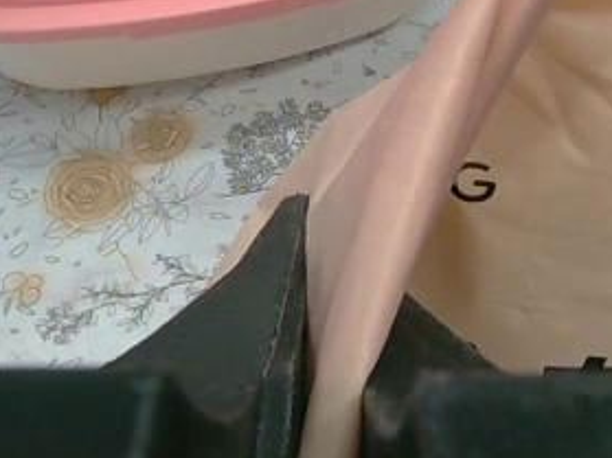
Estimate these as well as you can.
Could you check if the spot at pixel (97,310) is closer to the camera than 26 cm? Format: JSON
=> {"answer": false}
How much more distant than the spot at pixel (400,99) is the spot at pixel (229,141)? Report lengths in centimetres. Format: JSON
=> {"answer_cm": 30.3}
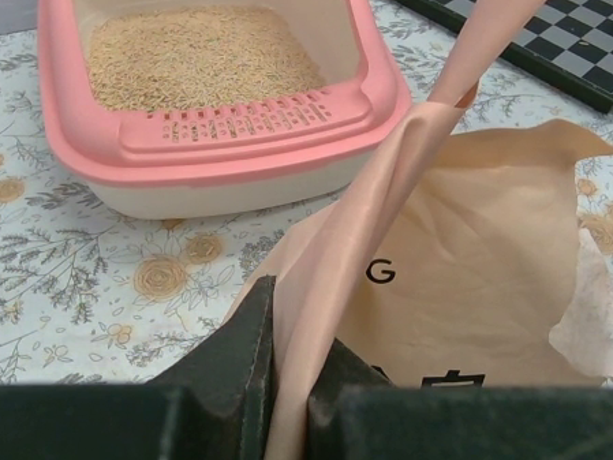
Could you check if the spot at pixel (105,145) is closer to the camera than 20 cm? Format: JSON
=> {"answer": false}
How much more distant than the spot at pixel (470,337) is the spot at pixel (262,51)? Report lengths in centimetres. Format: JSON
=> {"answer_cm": 42.1}
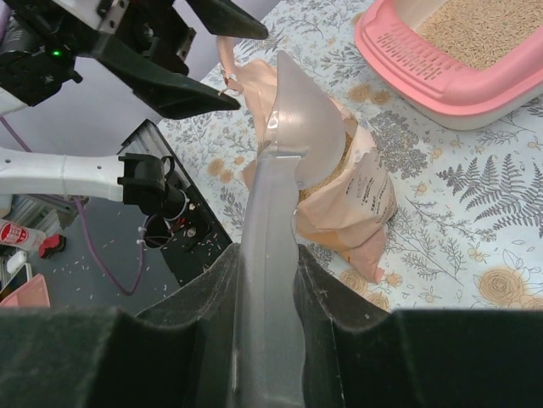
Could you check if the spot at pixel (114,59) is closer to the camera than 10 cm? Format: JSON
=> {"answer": false}
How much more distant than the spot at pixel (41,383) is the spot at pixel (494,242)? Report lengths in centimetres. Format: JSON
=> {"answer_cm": 36.8}
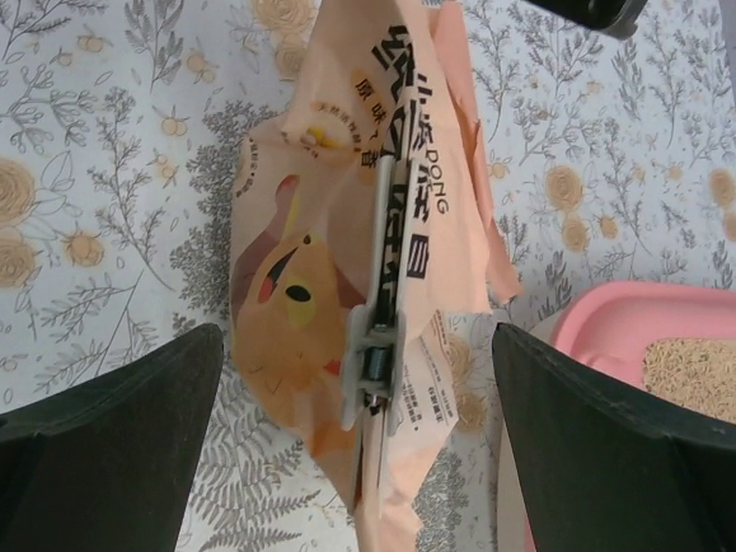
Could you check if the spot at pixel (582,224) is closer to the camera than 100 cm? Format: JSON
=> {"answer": true}
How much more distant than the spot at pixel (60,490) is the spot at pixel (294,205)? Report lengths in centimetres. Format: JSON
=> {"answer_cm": 17.8}
